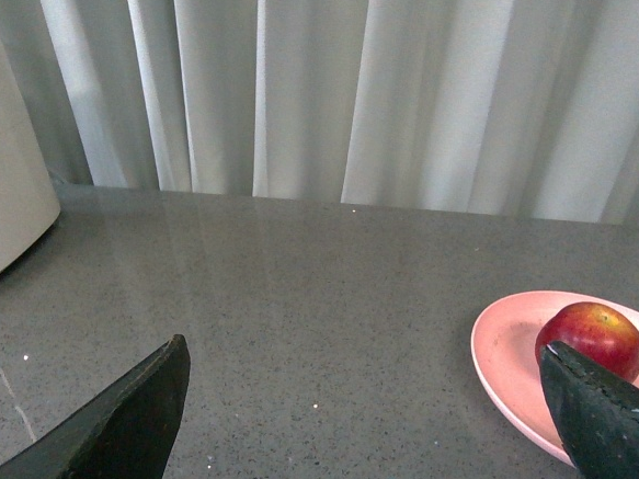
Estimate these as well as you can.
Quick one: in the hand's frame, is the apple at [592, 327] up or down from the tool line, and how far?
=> 164 mm down
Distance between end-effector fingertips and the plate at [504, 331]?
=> 404 mm
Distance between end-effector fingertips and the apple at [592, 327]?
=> 351 mm
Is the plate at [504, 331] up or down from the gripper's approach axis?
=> down
